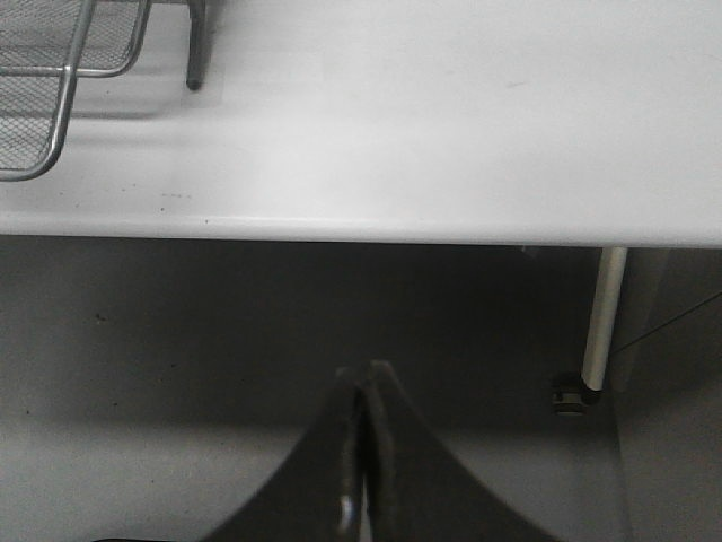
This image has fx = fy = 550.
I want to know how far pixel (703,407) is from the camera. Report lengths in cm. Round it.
68 centimeters
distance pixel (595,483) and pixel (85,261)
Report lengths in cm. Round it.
111 centimeters
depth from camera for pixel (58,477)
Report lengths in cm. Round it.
104 centimeters
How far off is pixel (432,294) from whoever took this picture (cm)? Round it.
116 centimeters
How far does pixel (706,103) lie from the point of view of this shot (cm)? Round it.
42 centimeters
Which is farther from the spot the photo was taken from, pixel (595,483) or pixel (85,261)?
Pixel (85,261)
